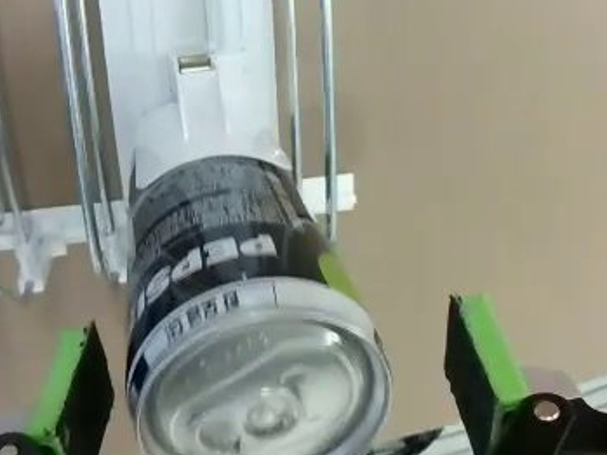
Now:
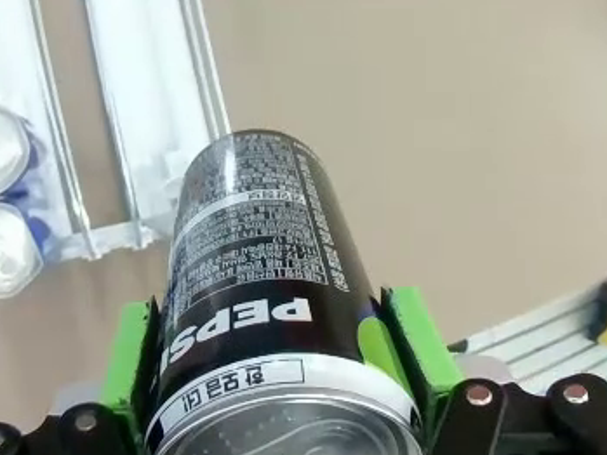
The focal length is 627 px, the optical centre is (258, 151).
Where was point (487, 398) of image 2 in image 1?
on the gripper
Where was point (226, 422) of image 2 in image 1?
moved
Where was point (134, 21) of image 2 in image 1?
out of view
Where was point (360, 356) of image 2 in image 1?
on the gripper
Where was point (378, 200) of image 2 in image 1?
[524, 206]
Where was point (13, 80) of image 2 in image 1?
out of view
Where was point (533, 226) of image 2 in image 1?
out of view
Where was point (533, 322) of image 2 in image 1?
out of view
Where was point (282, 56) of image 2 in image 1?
out of view
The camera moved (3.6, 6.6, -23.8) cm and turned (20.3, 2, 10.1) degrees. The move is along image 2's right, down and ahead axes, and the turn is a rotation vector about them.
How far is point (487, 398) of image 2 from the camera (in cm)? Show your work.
Match in image 1: it moves with the camera, so can't triangulate
Depth: about 9.8 cm
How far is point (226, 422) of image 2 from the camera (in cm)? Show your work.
Match in image 1: it moved, so can't triangulate
Depth: about 9.8 cm
